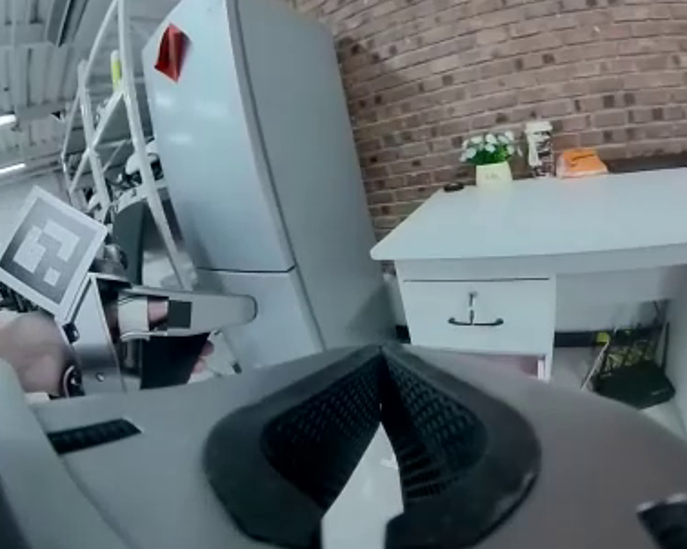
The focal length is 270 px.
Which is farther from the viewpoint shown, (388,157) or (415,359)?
(388,157)

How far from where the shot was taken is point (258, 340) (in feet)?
3.216

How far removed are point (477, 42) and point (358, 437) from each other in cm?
106.0

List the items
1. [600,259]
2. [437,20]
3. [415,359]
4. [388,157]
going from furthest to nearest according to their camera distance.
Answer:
[388,157] > [437,20] > [600,259] > [415,359]

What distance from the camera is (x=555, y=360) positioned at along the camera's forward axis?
0.893 metres

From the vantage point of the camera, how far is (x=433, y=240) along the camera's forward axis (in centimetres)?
51.5

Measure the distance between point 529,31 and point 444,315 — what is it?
36.17 inches

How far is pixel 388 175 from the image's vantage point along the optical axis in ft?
3.432

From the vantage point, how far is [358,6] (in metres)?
0.744

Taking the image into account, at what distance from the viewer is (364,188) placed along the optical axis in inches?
41.91

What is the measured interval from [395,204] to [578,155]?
0.710 meters

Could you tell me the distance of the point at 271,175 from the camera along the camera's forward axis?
662mm

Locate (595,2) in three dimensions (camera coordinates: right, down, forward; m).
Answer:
(0.766, -0.795, 0.354)

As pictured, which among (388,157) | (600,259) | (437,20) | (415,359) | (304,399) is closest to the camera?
(304,399)

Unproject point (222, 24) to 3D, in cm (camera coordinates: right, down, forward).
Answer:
(-31.9, -56.9, 46.8)

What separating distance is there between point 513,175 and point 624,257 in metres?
0.532

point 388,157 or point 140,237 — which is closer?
point 140,237

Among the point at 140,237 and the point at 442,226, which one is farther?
the point at 140,237

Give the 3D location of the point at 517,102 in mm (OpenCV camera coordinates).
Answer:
(567, -544, 666)

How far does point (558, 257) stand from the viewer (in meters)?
0.393

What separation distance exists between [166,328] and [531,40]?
1.096 m

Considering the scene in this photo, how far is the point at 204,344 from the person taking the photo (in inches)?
8.43

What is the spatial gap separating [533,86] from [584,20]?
0.950 feet
